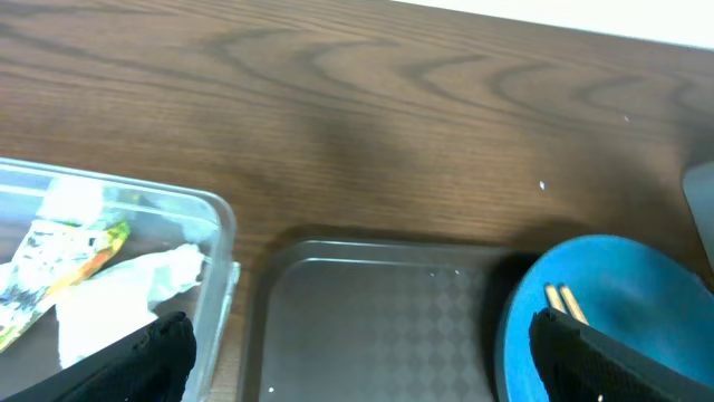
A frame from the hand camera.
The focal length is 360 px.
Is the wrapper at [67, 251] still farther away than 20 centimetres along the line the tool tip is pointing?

No.

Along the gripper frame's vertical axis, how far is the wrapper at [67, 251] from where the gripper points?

5.2 centimetres down.

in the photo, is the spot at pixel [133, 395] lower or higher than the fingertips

Lower.

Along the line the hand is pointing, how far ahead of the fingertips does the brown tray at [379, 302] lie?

14.9 centimetres.

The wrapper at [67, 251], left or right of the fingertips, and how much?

17.8 centimetres to the left.

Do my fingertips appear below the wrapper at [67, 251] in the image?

Yes.

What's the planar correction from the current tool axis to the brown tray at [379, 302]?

1.6 centimetres to the right, then 12.3 centimetres down.

